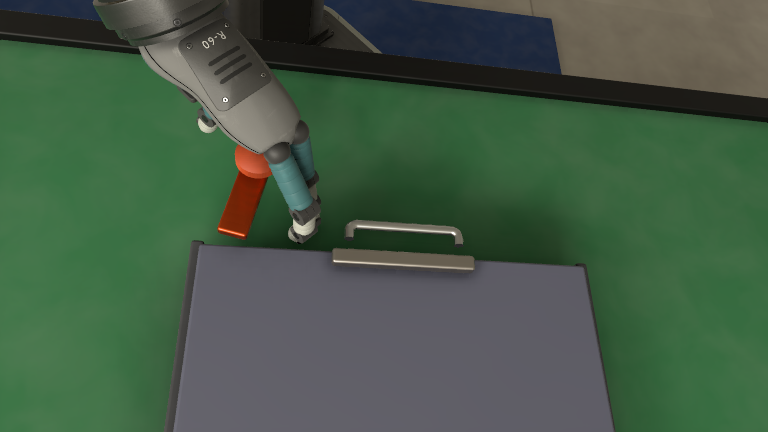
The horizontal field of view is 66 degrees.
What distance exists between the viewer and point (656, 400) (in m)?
0.423

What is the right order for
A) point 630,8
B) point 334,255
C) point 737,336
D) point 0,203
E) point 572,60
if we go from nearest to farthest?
point 334,255 < point 0,203 < point 737,336 < point 572,60 < point 630,8

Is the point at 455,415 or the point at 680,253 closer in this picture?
the point at 455,415

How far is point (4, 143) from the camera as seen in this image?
420 mm

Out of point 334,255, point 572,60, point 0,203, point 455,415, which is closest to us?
point 455,415

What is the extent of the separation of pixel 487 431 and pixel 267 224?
0.674ft

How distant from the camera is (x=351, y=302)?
1.166ft

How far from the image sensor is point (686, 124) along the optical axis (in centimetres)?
54.8

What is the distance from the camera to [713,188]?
1.706 ft

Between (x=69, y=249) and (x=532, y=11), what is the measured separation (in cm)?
156.1

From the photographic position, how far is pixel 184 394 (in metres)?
0.315

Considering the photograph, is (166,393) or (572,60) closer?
(166,393)

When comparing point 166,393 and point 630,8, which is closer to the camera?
point 166,393

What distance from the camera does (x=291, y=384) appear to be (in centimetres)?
32.7

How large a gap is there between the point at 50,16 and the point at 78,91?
70 millimetres

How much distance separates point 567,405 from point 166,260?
0.273 m

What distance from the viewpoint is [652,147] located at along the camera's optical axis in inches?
20.80

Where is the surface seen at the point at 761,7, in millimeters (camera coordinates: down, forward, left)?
(-662, 1890, -1198)

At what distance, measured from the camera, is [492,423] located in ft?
1.107

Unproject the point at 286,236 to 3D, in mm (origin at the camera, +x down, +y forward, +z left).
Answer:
(15, 427, 70)

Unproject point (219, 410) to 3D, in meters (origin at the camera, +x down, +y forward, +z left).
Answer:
(0.103, 0.315, 0.087)

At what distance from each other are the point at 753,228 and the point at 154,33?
49.0cm

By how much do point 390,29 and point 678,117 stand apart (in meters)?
1.103
